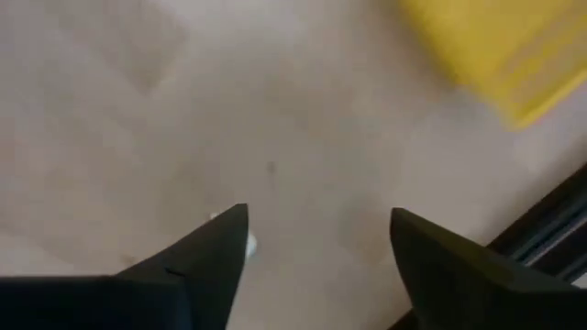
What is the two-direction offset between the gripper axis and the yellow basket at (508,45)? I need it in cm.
right by 13.2cm, then up by 6.2cm
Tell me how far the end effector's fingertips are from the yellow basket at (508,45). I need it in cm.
18.8cm
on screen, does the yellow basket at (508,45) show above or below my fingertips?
above
